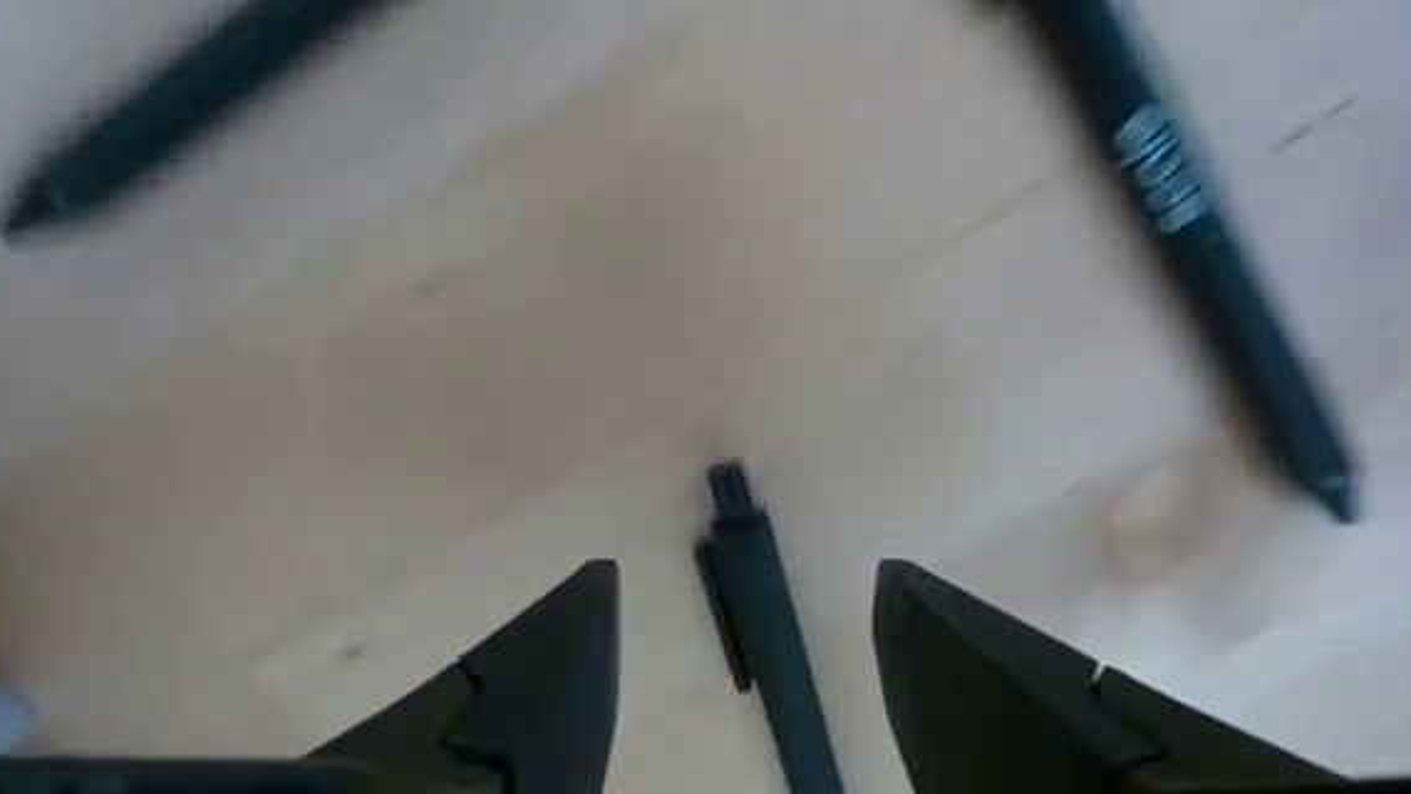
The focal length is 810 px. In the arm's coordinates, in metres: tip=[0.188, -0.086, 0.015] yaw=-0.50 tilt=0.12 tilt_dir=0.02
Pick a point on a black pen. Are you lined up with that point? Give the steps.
Black pen: at (1136, 132)
Spot straight below the gripper: (695, 522)
Gap right in the image ≈ 0.066 m
Gap up in the image ≈ 0.061 m
Image right, in the arm's axes = (cos(yaw), sin(yaw)) = (cos(-0.50), sin(-0.50)) = (0.878, -0.479)
Image up, in the arm's axes = (-sin(yaw), cos(yaw)) = (0.479, 0.878)
Move = gap right * image right + gap up * image up = 0.066 * (0.878, -0.479) + 0.061 * (0.479, 0.878) = (0.087, 0.022) m
Goal = tip + move = (0.188, -0.086) + (0.087, 0.022) = (0.275, -0.064) m
Length of the move = sqrt(0.087^2 + 0.022^2) = 0.090 m
Lined up (within 0.02 m)? 0.090 >= 0.02, so no
